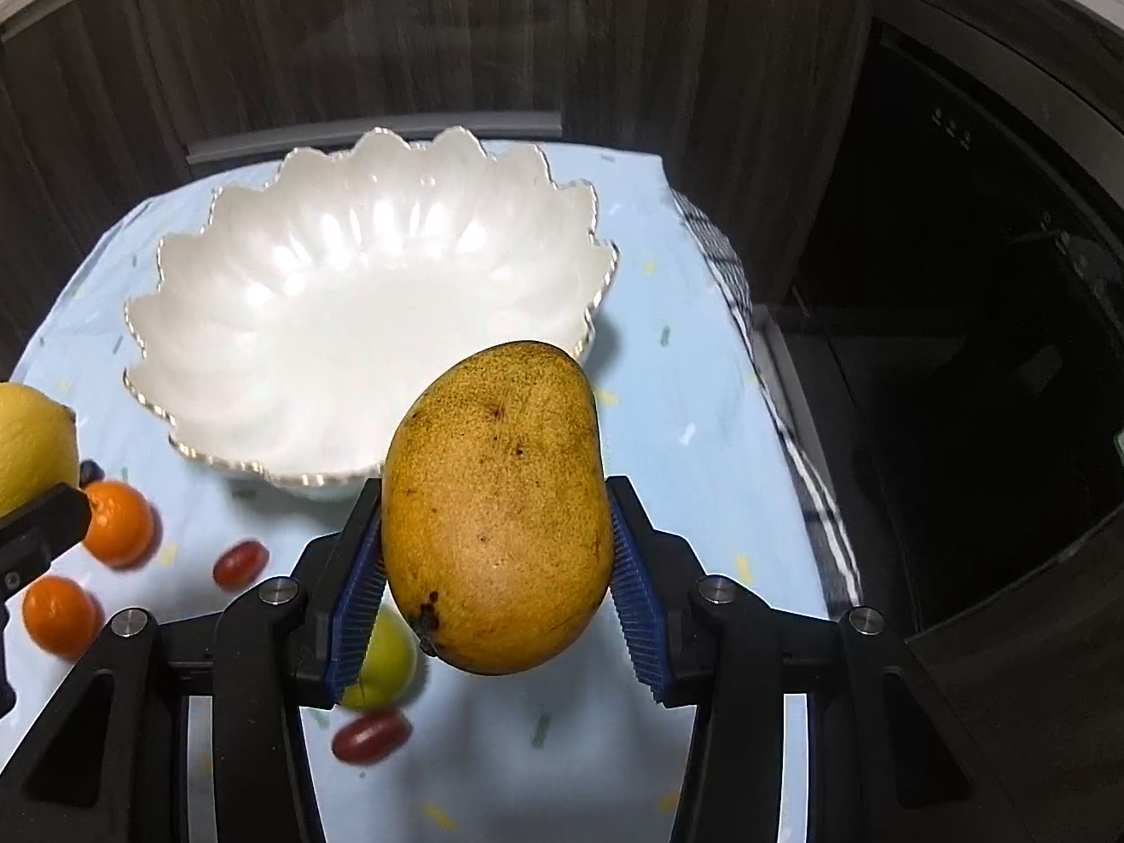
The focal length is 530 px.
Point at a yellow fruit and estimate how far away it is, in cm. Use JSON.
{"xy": [495, 528], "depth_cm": 8.7}
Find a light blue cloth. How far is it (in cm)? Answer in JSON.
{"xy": [471, 793], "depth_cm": 15.1}
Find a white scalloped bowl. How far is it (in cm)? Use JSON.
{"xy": [291, 328], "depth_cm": 32.1}
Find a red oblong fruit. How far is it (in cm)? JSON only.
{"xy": [367, 740], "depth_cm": 15.7}
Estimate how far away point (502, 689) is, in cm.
18.3
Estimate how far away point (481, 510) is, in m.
0.089
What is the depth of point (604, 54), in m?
0.571
